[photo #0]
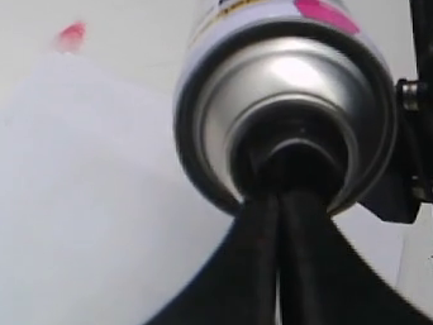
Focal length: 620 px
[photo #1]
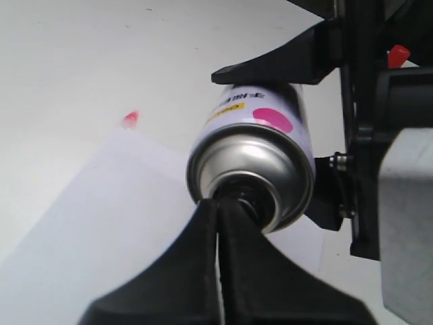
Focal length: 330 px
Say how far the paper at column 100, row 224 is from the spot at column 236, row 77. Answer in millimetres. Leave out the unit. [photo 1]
164
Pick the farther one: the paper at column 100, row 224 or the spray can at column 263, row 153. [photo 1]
paper
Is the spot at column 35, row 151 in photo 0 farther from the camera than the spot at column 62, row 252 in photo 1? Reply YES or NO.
YES
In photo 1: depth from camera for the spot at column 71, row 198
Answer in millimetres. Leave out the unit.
268
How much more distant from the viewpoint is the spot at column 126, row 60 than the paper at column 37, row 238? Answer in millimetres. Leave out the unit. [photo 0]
60
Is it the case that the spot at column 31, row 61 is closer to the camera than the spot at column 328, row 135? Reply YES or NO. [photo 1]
YES
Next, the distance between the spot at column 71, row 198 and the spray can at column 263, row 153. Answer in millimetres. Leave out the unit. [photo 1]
195
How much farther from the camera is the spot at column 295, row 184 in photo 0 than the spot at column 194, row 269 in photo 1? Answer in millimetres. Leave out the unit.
60
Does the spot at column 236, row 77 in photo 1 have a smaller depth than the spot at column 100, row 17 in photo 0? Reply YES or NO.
YES
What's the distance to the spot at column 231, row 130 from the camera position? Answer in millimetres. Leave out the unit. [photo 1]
136
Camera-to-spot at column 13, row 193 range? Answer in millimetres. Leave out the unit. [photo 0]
302
